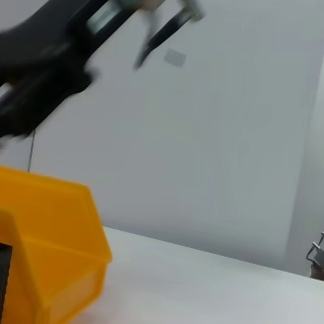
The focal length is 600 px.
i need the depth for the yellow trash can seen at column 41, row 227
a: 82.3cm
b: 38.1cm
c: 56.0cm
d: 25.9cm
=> c
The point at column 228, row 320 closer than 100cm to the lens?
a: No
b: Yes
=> b
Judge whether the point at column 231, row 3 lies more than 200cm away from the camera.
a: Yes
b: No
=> b
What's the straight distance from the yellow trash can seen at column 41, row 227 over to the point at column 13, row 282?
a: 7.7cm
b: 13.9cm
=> b
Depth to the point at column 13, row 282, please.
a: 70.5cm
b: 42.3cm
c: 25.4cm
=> b
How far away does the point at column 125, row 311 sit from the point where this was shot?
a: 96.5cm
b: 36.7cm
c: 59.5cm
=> c
